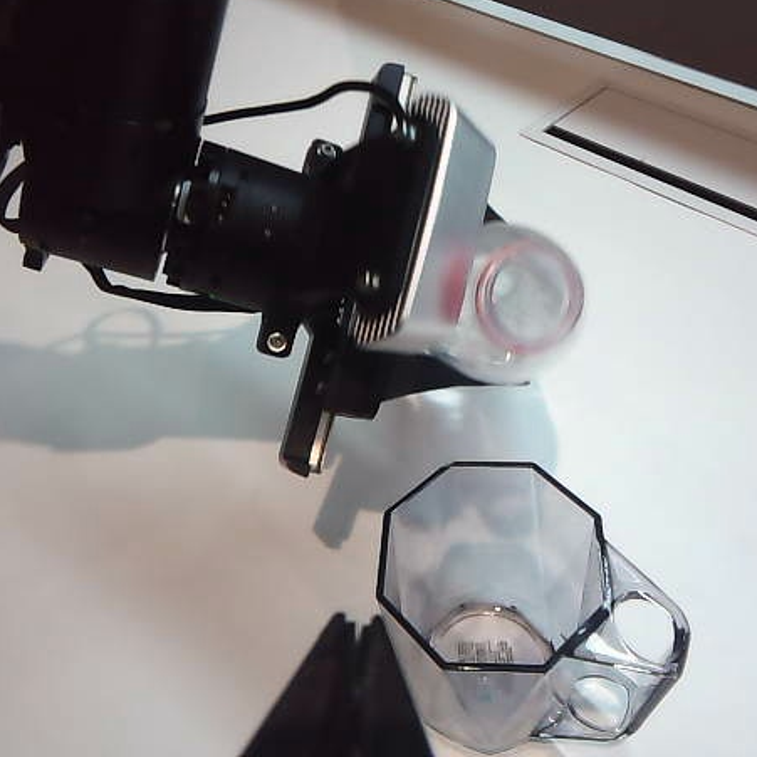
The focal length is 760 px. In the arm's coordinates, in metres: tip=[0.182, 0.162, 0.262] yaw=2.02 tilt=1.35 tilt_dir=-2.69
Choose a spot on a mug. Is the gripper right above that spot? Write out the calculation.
Mug: pixel (499, 608)
Where the gripper would land: below the image
Gap right in the image ~ 0.038 m
Gap up in the image ~ 0.124 m
Image right, in the arm's axes = (cos(yaw), sin(yaw)) = (cos(2.02), sin(2.02)) = (-0.434, 0.901)
Image up, in the arm's axes = (-sin(yaw), cos(yaw)) = (-0.901, -0.434)
Move = gap right * image right + gap up * image up = 0.038 * (-0.434, 0.901) + 0.124 * (-0.901, -0.434) = (-0.128, -0.020) m
Goal = tip + move = (0.182, 0.162) + (-0.128, -0.020) = (0.054, 0.142) m
Distance to move = sqrt((-0.128)**2 + (-0.020)**2) = 0.130 m
Lined up (within 0.02 m)? 0.130 >= 0.02, so no
